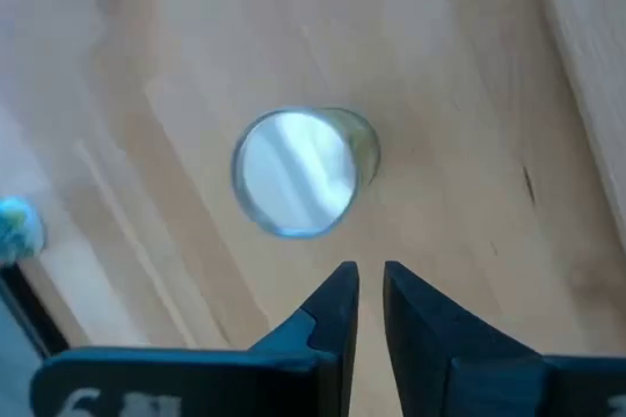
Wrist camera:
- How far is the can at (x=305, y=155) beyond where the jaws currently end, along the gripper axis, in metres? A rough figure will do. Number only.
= 0.09
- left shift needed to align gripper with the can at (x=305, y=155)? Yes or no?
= Yes
